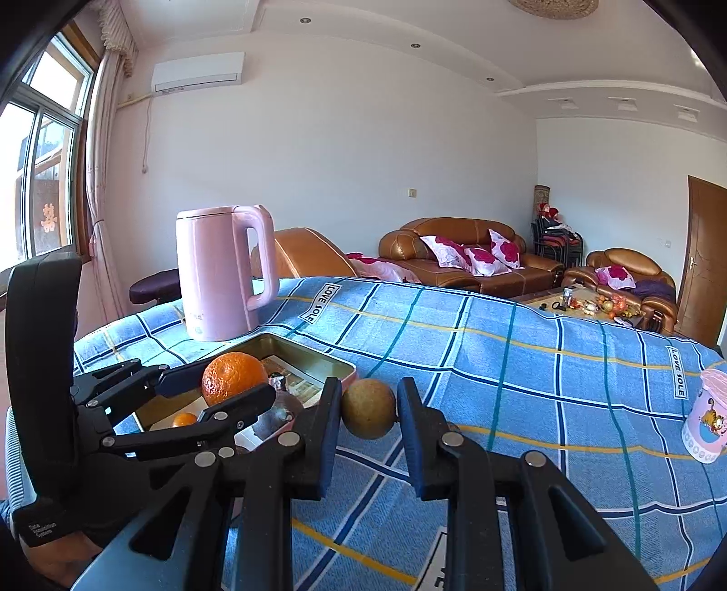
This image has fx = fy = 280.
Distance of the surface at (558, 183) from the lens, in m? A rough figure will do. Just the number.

3.2

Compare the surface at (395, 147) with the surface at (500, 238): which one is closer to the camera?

surface at (395, 147)

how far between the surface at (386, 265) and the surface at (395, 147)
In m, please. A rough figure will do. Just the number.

1.6

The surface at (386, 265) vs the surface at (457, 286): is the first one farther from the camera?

no

